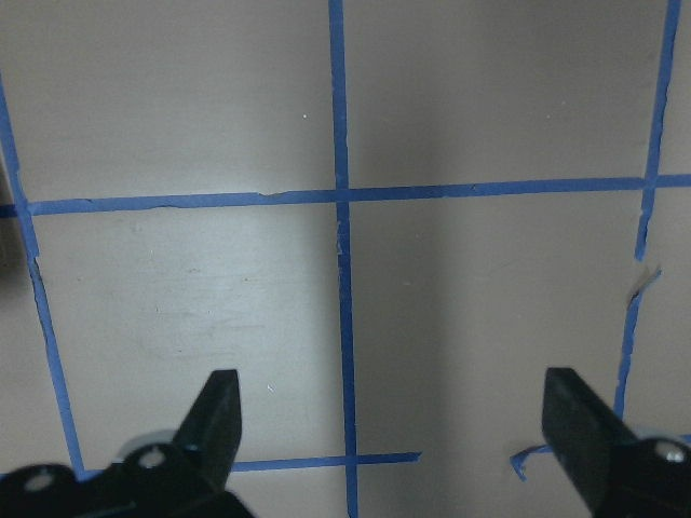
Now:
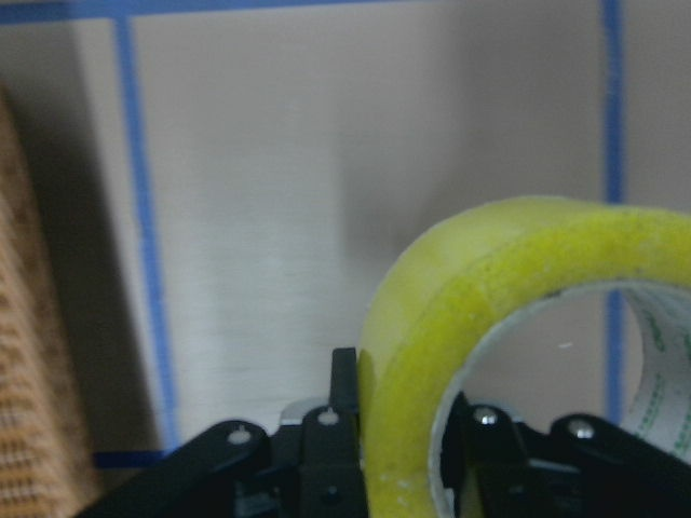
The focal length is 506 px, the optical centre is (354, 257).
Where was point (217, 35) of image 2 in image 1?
out of view
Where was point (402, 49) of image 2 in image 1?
out of view
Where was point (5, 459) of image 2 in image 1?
out of view
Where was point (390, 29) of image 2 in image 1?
out of view
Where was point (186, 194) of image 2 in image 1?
out of view
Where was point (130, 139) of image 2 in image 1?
out of view
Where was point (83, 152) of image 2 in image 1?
out of view
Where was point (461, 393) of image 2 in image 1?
on the gripper
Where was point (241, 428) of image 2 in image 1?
on the gripper
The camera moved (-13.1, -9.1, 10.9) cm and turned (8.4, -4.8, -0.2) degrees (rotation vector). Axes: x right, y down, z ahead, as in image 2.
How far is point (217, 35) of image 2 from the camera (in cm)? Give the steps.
In image 1: out of view, so can't triangulate
Depth by eye ≈ 25.3 cm
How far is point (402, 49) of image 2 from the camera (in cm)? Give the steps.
In image 1: out of view, so can't triangulate
Depth by eye ≈ 25.1 cm
